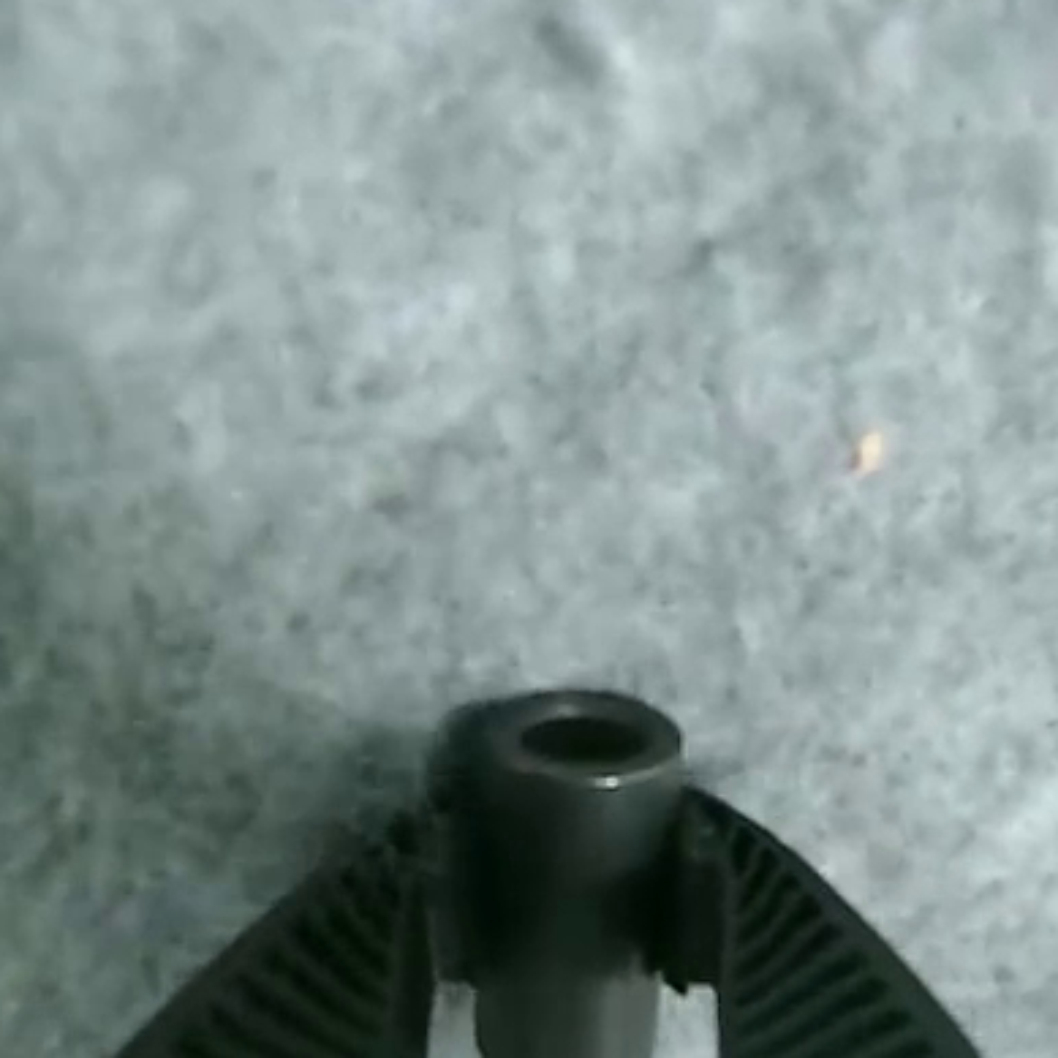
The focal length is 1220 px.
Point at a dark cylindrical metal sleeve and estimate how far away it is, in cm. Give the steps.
Pixel: (575, 790)
Endpoints: (466, 881), (655, 903)
Size in pixels = √((655 − 466)² + (903 − 881)²) = 190 px
True size ≈ 1.7 cm
Depth = focal length × true size / size in pixels = 1220 × 1.7 / 190 = 10.9 cm
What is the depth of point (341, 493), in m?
0.097
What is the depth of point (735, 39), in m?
0.083
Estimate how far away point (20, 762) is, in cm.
10.7
